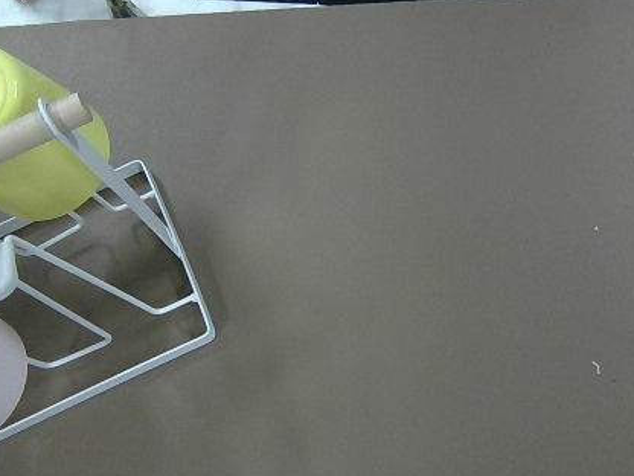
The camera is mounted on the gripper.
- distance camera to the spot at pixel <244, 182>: 18.7 in.
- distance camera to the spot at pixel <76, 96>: 11.9 in.
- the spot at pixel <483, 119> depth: 18.5 in.
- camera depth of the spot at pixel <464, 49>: 19.3 in.
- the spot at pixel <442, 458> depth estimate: 15.8 in.
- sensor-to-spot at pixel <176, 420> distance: 16.8 in.
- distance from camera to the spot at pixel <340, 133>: 18.8 in.
